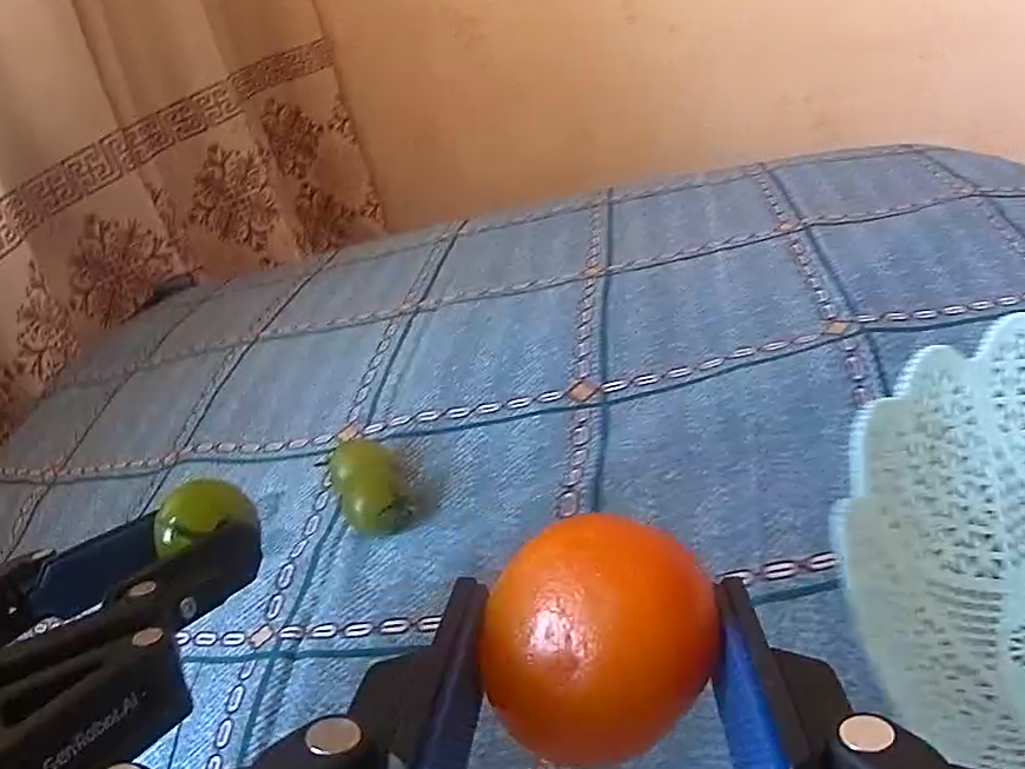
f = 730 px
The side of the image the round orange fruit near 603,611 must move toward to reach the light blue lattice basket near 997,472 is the right.
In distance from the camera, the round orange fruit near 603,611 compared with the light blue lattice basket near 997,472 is closer.
